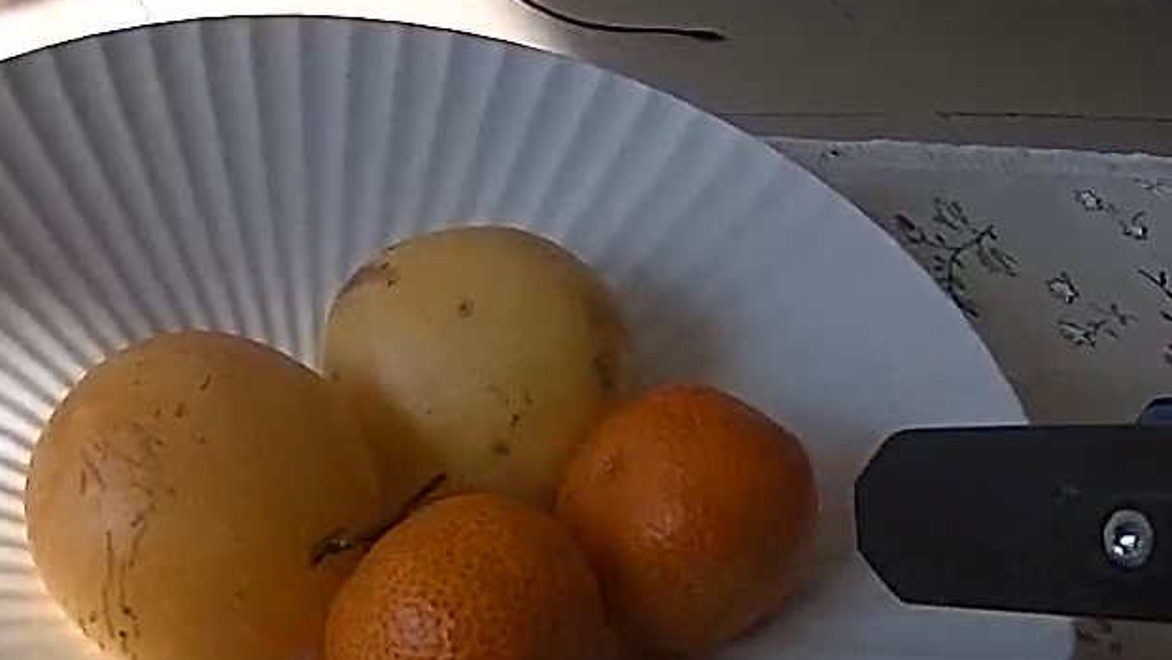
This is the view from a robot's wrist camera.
> If I flick the pale yellow fruit at (205, 485) sideways toward whichever left-or-right border of the image is closest, does it go right or left?
A. left
B. right
A.
> On a centred gripper, which side is a bumper pad against the pale yellow fruit at (205, 485) least needed, right or left?
A. right
B. left
A.
